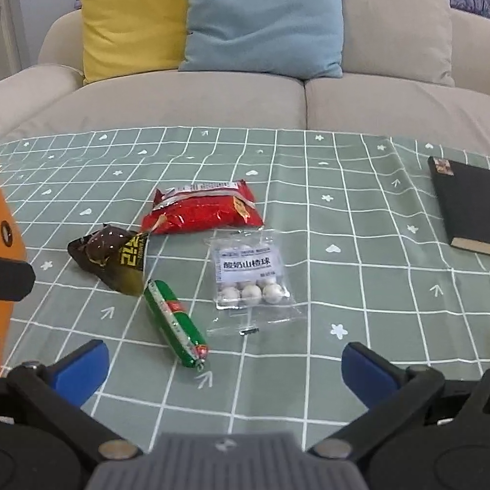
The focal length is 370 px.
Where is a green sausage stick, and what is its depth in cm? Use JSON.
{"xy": [175, 321], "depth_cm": 25.3}
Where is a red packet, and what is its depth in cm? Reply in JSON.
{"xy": [202, 212], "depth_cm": 35.7}
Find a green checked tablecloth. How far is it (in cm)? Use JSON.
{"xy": [330, 202], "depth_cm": 39.9}
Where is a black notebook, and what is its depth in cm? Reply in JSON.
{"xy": [487, 212], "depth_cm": 35.1}
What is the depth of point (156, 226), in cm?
35.3
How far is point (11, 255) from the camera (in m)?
0.32
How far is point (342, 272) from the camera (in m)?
0.31
